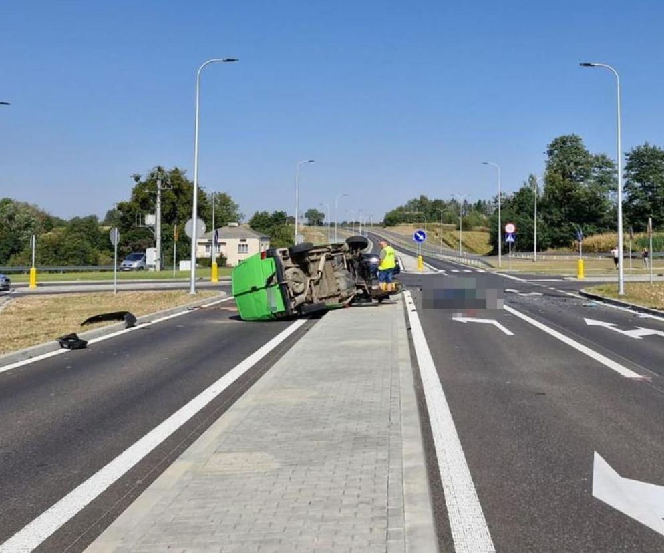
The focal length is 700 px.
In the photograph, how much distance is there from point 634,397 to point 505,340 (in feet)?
18.6

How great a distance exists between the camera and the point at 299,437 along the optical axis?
21.0 ft

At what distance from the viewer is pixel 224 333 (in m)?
15.8

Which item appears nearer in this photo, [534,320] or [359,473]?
[359,473]

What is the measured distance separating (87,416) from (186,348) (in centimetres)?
561

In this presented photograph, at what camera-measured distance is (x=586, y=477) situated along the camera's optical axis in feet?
18.0

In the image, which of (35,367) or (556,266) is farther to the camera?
(556,266)

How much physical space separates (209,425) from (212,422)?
0.50 feet

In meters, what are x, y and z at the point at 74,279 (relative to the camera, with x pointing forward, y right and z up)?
(46.41, -16.97, -0.20)

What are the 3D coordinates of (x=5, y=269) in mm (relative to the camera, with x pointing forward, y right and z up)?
(54844, -25407, 546)

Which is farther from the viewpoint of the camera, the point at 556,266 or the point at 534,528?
the point at 556,266

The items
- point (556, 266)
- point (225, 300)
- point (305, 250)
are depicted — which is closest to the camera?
point (305, 250)

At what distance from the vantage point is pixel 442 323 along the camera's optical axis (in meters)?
17.6

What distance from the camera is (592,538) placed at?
434cm

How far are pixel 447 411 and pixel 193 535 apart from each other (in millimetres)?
4226

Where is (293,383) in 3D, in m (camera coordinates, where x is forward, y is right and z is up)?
(9.00, -0.49, -1.37)

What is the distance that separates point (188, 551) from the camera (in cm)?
389

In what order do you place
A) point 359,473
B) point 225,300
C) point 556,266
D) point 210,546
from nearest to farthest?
point 210,546 → point 359,473 → point 225,300 → point 556,266

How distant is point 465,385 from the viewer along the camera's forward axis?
9.41 m

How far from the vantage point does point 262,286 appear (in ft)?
56.4

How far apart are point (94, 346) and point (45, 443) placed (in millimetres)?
7292

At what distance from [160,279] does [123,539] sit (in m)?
40.9

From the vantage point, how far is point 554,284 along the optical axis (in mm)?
34531
